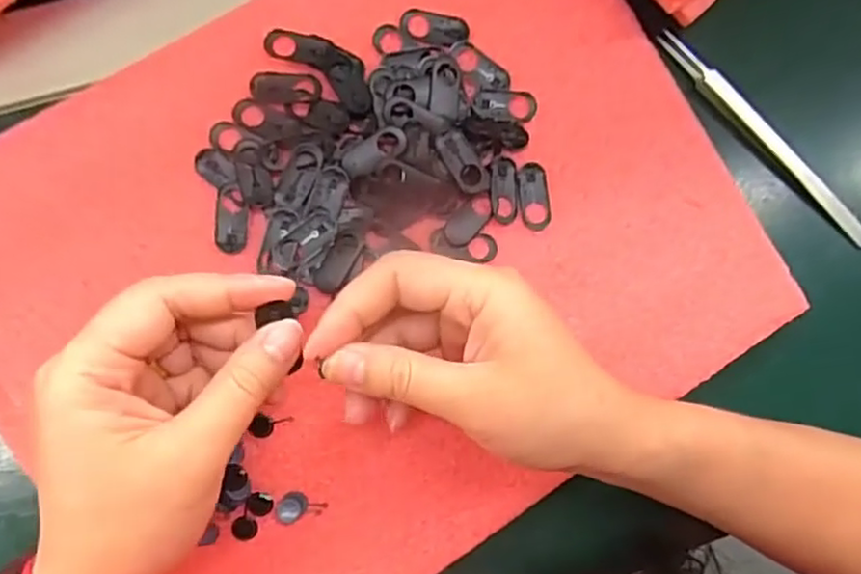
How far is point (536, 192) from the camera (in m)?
0.320
